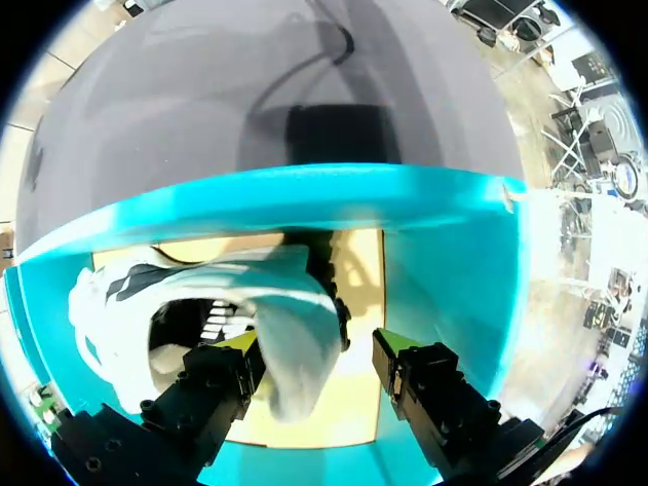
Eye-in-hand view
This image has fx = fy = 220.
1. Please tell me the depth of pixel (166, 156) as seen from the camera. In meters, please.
0.169 meters.
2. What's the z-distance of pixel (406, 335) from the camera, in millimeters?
139 millimeters.
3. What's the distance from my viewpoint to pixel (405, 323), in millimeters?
142 millimeters.
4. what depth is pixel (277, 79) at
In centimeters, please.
17.2 centimeters.
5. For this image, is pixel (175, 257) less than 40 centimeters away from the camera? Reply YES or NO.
YES.
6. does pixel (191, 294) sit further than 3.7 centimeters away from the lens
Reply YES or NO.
YES.
